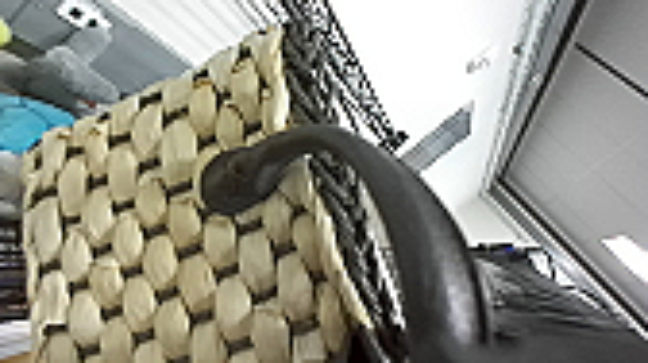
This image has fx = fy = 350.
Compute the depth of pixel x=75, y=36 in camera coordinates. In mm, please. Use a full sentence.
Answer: Measured from the camera, pixel x=75, y=36 is 493 millimeters away.
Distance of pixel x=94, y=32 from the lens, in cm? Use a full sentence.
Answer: The camera sees pixel x=94, y=32 at a depth of 50.4 centimeters.
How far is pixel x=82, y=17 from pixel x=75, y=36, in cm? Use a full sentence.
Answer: Between pixel x=82, y=17 and pixel x=75, y=36, the distance is 3.4 centimeters.
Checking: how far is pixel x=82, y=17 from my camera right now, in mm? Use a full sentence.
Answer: Along the camera's viewing axis, pixel x=82, y=17 is 502 millimeters out.
